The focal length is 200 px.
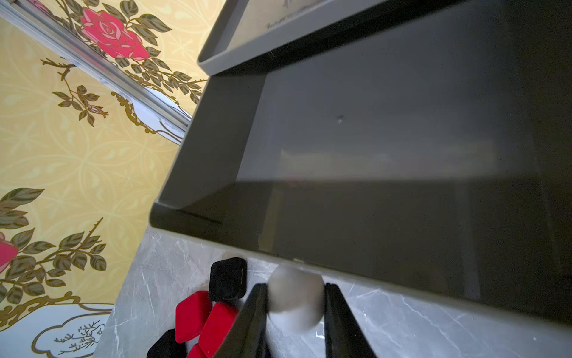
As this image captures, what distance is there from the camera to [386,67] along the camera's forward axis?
12.9 cm

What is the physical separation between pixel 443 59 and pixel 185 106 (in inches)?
25.70

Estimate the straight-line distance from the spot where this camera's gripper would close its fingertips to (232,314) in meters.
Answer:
0.244

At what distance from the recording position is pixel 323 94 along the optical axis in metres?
0.149

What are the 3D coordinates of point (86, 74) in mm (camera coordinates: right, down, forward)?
(-488, -234, 477)

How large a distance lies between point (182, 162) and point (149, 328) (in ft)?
1.334

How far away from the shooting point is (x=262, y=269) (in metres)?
0.314

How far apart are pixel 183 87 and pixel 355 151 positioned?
568 millimetres

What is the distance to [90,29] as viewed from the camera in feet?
1.391

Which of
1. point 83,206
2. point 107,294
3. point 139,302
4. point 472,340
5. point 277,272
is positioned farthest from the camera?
point 107,294

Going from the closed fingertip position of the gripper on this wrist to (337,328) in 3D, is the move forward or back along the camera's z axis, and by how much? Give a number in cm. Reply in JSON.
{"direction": "back", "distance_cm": 2.7}

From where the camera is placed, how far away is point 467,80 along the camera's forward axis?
0.346ft

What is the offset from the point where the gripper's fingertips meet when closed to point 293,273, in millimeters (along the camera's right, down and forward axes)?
(0, -14, -11)

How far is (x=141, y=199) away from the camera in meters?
0.565

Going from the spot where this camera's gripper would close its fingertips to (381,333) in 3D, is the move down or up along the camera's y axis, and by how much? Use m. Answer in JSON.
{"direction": "down", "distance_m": 0.098}

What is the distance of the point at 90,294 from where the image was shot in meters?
0.466

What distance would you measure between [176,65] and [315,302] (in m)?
0.571

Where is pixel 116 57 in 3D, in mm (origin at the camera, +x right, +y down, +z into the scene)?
(-420, -273, 480)

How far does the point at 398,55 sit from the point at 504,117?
0.214 feet

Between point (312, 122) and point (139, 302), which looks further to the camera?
point (139, 302)

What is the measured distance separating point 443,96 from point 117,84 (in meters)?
0.690

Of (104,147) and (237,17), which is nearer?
(237,17)

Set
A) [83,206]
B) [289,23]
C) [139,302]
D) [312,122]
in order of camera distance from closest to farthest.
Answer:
[289,23]
[312,122]
[139,302]
[83,206]

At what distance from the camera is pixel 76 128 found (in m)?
0.459

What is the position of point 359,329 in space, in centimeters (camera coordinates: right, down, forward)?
(2.2, 4.6, 6.7)

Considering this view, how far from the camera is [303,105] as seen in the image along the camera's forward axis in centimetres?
15.8

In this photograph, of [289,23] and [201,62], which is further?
[201,62]
